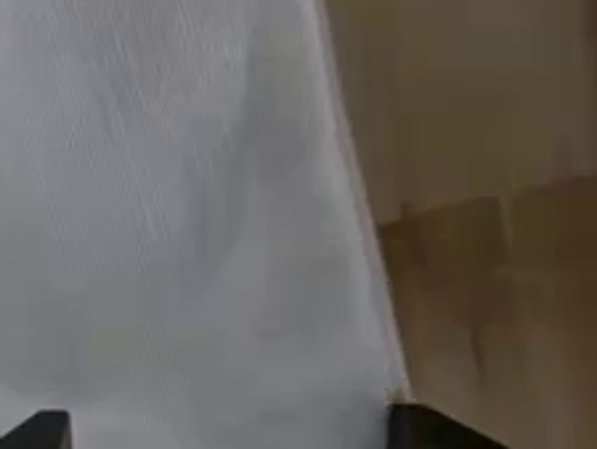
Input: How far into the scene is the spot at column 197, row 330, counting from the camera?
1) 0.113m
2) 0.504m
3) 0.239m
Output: 1) 0.113m
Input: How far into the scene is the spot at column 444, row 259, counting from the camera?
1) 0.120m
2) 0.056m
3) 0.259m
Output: 1) 0.120m
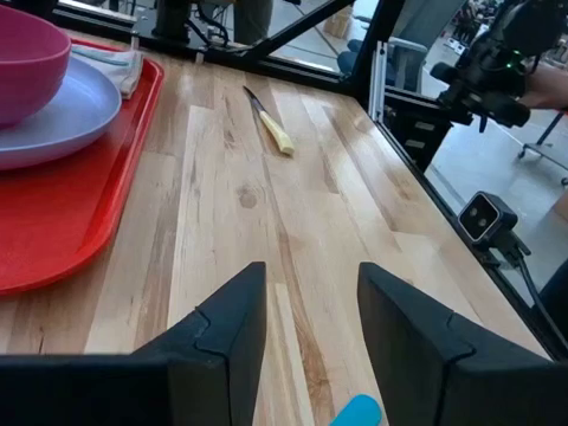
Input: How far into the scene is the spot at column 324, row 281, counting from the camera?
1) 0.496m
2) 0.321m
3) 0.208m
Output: 2) 0.321m
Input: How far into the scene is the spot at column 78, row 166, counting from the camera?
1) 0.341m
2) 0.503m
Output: 1) 0.341m
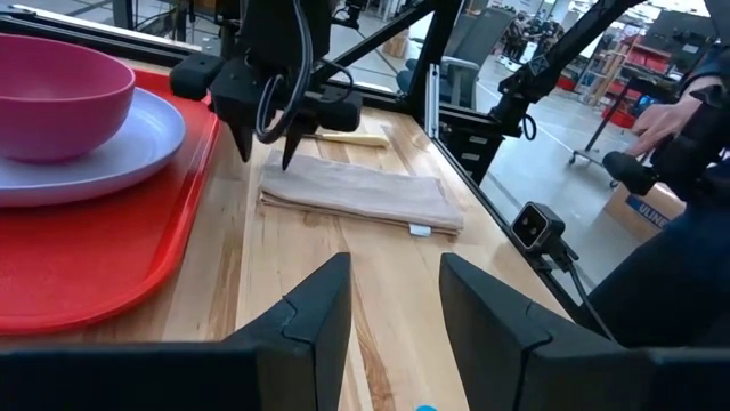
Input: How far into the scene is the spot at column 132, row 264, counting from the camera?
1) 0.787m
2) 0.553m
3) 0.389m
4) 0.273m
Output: 4) 0.273m
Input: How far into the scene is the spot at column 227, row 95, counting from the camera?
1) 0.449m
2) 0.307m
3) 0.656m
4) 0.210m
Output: 2) 0.307m
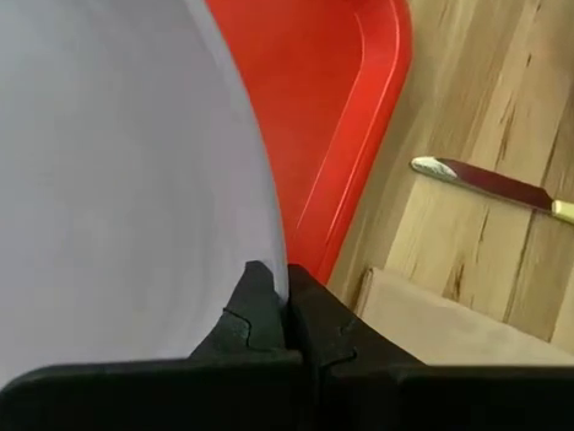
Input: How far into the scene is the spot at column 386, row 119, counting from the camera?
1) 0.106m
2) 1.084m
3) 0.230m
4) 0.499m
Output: 3) 0.230m
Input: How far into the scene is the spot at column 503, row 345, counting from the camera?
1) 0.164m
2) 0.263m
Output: 2) 0.263m
